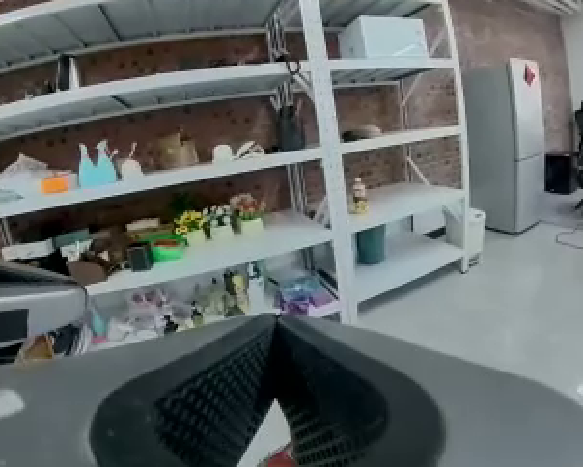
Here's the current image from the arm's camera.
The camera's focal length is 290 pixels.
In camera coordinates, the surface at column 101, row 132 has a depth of 57.1 inches.
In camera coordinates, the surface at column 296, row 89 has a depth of 66.8 inches.
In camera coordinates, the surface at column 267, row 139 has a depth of 70.8 inches.
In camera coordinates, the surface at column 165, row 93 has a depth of 47.3 inches.
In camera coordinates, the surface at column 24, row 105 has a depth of 31.8 inches.
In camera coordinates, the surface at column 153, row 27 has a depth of 49.3 inches.
